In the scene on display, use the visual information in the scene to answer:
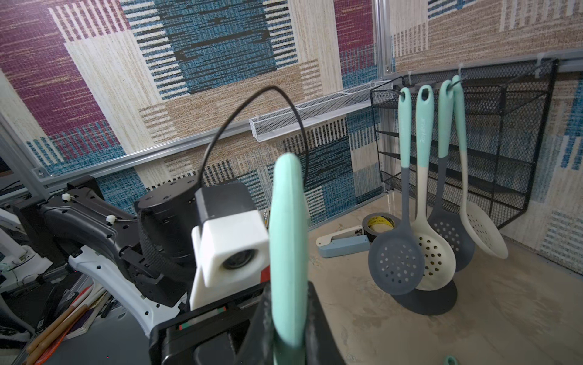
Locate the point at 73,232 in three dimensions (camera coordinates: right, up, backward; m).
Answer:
(-0.296, -0.066, -0.281)

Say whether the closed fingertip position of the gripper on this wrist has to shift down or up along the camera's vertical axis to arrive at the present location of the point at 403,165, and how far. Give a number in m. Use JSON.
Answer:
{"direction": "up", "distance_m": 0.073}

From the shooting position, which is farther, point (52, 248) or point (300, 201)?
point (52, 248)

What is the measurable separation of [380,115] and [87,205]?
828mm

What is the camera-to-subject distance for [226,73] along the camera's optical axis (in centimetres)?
56.8

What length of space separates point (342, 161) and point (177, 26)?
0.624 m

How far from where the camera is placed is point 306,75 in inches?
25.17

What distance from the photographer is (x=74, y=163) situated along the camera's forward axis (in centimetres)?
52.4

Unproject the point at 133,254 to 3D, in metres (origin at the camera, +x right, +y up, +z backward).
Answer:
(-0.185, -0.082, -0.244)

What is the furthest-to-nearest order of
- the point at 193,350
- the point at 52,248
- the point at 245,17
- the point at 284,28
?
1. the point at 284,28
2. the point at 245,17
3. the point at 52,248
4. the point at 193,350

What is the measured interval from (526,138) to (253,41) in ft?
2.206

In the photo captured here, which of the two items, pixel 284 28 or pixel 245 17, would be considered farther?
pixel 284 28

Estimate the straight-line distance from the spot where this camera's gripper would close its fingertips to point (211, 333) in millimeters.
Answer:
77

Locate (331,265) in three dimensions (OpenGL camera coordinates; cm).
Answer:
(12.3, -22.5, -58.2)

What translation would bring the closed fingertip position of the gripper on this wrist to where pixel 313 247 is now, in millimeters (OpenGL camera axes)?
(80, -149, -567)

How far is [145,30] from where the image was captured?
48.6 cm

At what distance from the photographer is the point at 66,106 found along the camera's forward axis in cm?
48.3

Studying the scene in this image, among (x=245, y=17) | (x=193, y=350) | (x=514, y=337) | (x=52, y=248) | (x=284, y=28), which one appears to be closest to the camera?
(x=193, y=350)

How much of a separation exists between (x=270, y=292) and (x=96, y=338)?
793mm

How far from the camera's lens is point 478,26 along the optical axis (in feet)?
1.447

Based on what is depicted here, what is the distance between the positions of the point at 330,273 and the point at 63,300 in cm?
88.8

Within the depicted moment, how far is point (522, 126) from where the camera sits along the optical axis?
43.3cm

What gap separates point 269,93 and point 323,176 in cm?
33.6

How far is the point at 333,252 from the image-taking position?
0.596 metres

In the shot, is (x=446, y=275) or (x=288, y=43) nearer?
(x=446, y=275)

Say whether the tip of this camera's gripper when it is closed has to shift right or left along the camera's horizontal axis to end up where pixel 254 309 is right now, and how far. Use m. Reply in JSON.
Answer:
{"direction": "left", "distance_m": 0.025}

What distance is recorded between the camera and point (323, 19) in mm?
603
